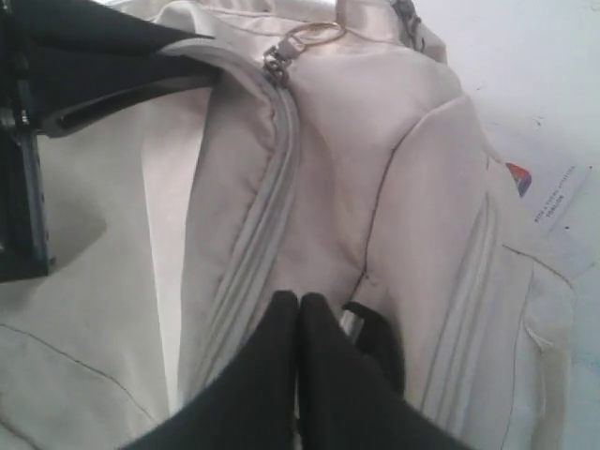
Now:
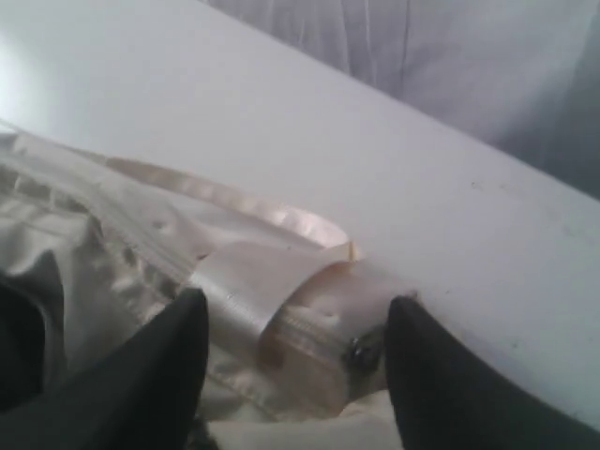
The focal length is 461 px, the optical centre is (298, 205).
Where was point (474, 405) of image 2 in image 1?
on the gripper
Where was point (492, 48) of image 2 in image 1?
out of view
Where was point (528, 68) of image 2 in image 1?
out of view
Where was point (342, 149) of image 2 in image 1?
out of view
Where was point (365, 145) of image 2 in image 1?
out of view
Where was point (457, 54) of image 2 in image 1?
out of view
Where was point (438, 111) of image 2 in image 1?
out of view
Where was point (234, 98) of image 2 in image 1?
out of view
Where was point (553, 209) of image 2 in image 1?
out of view
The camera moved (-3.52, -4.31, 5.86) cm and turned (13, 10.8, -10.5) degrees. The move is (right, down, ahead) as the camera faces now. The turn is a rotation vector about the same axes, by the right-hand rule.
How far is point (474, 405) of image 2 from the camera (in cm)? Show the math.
Same point in image 1: it moves with the camera, so can't triangulate
Depth by eye ≈ 7.2 cm
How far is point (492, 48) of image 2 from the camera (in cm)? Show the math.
Same point in image 1: out of view, so can't triangulate
Depth by eye ≈ 42.3 cm
